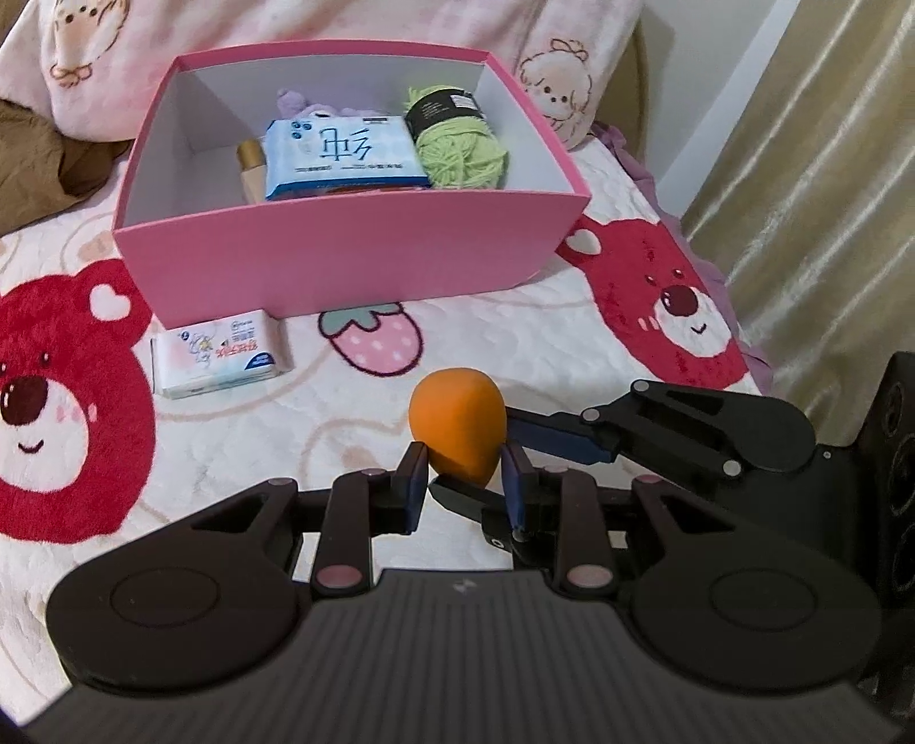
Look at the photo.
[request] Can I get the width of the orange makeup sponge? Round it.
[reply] 4 cm
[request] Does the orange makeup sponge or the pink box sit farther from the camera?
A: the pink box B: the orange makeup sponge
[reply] A
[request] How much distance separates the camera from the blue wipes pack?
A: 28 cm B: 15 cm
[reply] A
